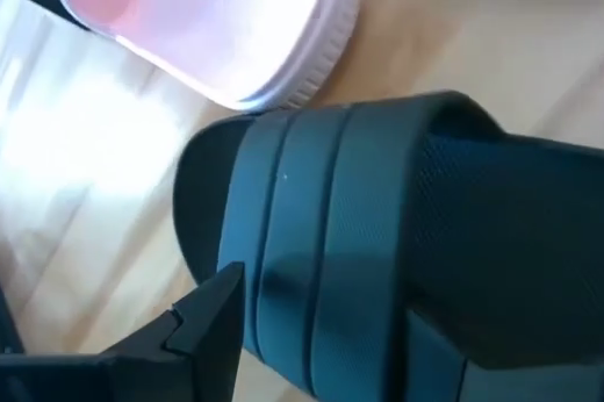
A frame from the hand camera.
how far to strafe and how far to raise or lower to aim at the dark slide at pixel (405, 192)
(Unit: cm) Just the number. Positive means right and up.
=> 2, 3
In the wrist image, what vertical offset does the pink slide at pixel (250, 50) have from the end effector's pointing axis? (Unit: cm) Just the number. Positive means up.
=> 7
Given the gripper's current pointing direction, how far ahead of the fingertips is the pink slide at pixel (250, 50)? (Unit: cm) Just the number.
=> 9
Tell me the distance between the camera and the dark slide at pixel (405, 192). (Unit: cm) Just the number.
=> 8
